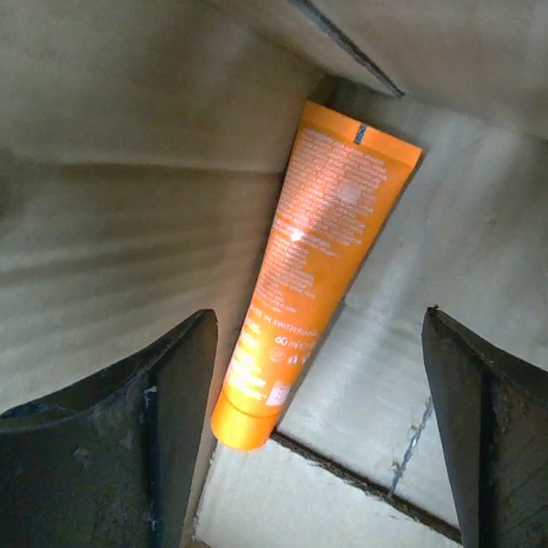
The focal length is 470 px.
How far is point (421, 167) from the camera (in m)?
0.218
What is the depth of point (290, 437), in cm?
25.1
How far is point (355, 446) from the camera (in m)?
0.244
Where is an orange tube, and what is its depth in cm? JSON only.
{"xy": [349, 169], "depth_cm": 19.5}
